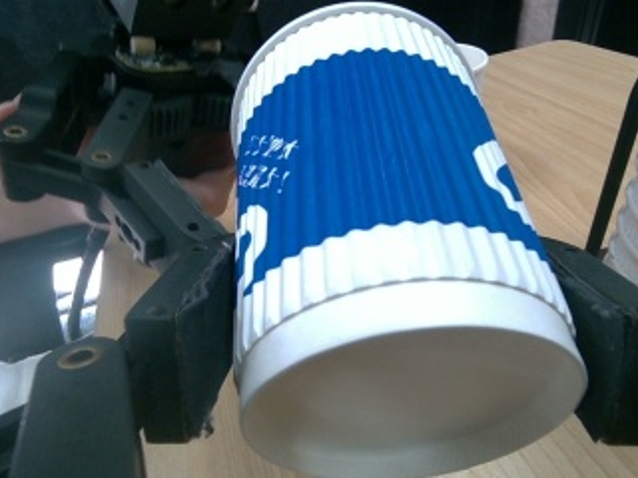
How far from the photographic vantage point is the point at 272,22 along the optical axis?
1.14 meters

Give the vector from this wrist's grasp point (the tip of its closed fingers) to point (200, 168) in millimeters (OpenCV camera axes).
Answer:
(-66, -37, 79)

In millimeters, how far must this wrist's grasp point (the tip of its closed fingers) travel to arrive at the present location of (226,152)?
108

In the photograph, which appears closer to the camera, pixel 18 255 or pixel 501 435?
pixel 501 435

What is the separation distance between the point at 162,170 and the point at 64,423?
0.259 feet

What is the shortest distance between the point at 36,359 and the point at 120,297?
10.8cm

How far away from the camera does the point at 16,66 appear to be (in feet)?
3.06

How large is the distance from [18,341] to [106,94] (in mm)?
369

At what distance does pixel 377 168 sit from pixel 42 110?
0.10 metres

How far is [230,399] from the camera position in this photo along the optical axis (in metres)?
0.21

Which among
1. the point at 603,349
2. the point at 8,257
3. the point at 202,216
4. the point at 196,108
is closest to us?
the point at 603,349

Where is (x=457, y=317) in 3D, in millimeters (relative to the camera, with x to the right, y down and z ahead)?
(17, 10, 53)

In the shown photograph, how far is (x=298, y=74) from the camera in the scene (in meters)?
0.09

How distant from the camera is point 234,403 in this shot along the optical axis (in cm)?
21.1

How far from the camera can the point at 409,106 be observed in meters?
0.07

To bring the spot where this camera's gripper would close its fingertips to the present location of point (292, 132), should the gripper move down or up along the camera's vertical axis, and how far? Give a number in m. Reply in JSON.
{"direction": "up", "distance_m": 0.025}

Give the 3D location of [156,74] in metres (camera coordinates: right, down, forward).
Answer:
(-0.055, -0.056, 0.148)

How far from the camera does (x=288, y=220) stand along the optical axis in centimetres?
6.9

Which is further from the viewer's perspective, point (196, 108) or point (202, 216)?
point (196, 108)

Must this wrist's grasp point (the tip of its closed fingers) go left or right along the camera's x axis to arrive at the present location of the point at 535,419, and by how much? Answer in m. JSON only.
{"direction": "right", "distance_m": 0.022}

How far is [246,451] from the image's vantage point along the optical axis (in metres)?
0.19

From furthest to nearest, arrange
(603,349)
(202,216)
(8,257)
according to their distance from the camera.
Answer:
(8,257) > (202,216) > (603,349)

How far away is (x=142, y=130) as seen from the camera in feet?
0.45

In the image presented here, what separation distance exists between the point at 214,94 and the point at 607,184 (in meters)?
0.17

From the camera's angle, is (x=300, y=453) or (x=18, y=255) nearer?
(x=300, y=453)

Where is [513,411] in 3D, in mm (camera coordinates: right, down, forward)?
(33, 29, 71)
